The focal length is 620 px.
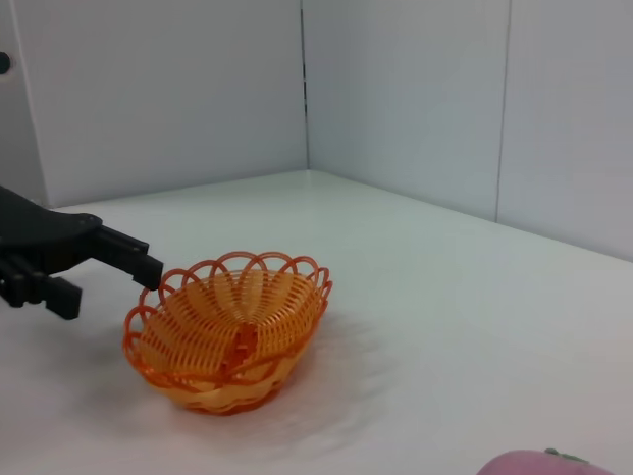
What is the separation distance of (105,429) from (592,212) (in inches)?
18.16

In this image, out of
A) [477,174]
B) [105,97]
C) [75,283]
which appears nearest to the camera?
[75,283]

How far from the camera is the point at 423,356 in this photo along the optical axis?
40.9cm

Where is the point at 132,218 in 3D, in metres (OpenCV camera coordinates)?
(-0.232, -0.024, 0.782)

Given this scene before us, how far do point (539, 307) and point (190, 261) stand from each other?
32.7cm

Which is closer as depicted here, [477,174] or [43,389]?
[43,389]

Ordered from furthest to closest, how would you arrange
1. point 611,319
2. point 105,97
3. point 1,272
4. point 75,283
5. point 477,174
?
1. point 105,97
2. point 477,174
3. point 75,283
4. point 611,319
5. point 1,272

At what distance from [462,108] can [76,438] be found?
0.53 meters

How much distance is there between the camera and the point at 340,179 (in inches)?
37.30

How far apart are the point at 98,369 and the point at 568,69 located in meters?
0.48

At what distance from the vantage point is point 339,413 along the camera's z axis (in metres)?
0.35

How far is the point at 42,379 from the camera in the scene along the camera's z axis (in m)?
0.40

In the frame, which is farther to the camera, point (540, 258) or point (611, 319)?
point (540, 258)

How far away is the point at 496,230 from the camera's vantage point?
66.1 cm

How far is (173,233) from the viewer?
707mm

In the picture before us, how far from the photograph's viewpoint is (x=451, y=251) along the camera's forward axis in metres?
0.61

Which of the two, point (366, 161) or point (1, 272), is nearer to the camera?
point (1, 272)

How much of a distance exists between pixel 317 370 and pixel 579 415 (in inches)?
6.10

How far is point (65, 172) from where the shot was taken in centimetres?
85.6

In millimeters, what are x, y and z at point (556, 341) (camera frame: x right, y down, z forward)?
(162, 71, 421)

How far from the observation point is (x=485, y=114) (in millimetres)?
672

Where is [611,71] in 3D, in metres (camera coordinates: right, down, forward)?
(0.254, -0.143, 0.537)

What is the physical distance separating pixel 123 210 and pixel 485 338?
0.56m
